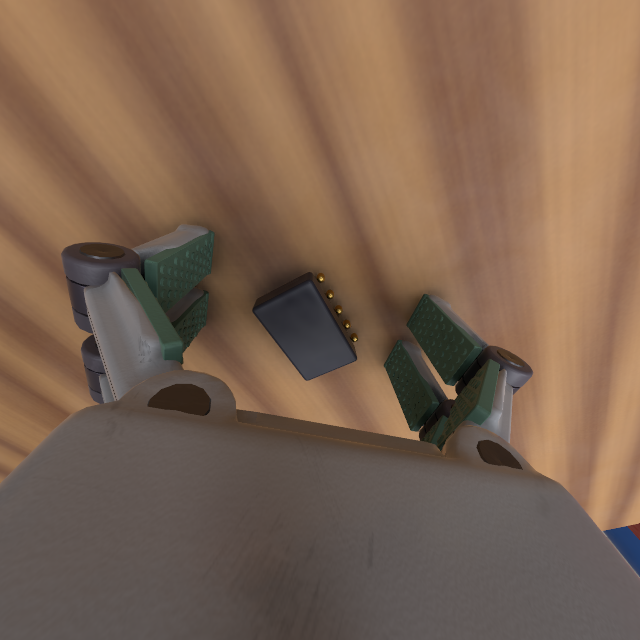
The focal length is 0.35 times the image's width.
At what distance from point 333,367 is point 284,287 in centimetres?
5.0

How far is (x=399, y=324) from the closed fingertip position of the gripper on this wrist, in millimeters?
49

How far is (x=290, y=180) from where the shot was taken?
0.102 m

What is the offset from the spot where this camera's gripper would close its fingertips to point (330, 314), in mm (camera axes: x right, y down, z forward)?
(9, 1, -12)

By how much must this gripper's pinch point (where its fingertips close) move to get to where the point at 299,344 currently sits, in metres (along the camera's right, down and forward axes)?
(-0.006, 0.016, -0.004)

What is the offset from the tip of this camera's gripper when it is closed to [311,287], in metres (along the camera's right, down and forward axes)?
(0.000, -0.010, -0.020)

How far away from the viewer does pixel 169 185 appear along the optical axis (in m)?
0.102

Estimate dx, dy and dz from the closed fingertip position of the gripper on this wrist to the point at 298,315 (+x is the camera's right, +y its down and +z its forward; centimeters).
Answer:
(-0.6, 0.2, -1.3)

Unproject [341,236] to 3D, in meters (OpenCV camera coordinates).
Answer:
(0.010, -0.038, 0.114)

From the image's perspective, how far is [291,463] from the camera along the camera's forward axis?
1.27 inches

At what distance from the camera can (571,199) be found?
0.356 ft

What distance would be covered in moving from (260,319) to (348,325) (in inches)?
1.79

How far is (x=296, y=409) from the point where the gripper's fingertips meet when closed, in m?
0.080

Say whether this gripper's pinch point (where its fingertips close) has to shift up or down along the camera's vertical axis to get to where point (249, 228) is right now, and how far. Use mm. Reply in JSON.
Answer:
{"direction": "up", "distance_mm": 37}

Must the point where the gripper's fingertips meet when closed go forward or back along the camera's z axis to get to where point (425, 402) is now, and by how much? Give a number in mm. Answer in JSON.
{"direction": "back", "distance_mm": 20}

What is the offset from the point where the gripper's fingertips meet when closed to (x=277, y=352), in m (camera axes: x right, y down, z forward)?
(-0.021, 0.023, 0.018)

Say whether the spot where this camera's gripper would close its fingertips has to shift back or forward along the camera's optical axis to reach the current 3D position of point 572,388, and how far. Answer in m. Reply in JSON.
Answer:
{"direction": "forward", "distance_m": 0.040}

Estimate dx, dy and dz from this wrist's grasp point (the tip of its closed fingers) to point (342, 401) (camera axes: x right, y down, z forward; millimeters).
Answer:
(19, 59, 41)

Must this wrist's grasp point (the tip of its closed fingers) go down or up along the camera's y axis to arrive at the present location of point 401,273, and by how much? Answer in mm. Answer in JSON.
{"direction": "up", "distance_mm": 19}

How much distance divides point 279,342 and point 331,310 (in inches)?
1.18
